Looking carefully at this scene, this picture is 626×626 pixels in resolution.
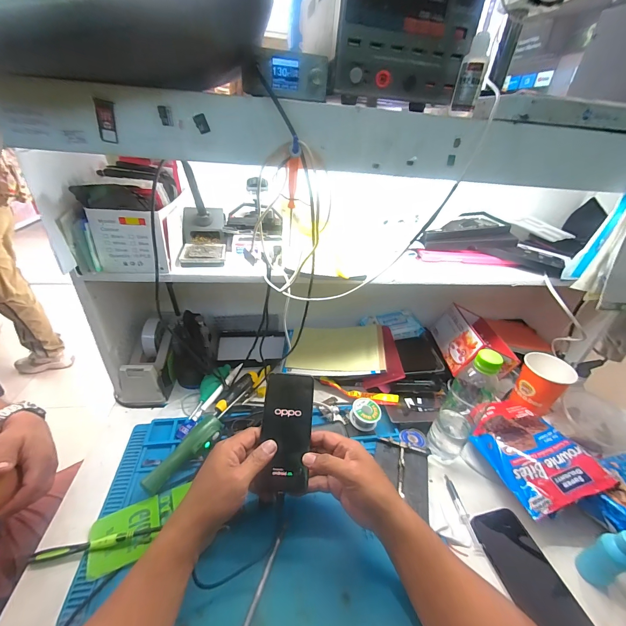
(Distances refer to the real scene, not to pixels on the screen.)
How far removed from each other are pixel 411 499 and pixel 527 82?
219.7 centimetres

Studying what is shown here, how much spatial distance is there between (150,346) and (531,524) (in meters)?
0.715

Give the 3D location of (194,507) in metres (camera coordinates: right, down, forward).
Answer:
(-0.132, 0.216, 0.334)

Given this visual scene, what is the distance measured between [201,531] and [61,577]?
0.687 feet

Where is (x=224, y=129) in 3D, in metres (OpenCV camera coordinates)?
(-0.084, -0.175, 0.287)

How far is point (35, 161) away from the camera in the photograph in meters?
0.340

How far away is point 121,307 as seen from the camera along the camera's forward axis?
553mm

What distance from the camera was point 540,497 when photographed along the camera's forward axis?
1.469ft

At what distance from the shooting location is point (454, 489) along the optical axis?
19.29 inches

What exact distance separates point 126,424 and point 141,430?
0.035 meters

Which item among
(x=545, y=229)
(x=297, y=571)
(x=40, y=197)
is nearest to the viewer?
(x=40, y=197)

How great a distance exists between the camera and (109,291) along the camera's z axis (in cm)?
52.0

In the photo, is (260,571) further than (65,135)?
Yes

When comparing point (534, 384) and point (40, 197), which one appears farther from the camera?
point (534, 384)

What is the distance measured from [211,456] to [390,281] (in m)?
0.385

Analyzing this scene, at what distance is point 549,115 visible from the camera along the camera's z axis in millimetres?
308

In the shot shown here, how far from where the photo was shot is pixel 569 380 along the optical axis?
54.5 cm

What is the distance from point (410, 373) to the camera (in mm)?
672

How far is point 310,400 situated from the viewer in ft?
1.470

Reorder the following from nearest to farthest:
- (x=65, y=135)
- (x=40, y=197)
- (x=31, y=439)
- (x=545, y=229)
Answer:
(x=65, y=135)
(x=40, y=197)
(x=31, y=439)
(x=545, y=229)

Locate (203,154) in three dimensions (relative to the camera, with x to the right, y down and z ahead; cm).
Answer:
(-10.8, -15.5, 29.5)

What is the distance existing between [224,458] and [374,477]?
18.9cm

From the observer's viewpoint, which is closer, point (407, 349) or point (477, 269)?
point (477, 269)
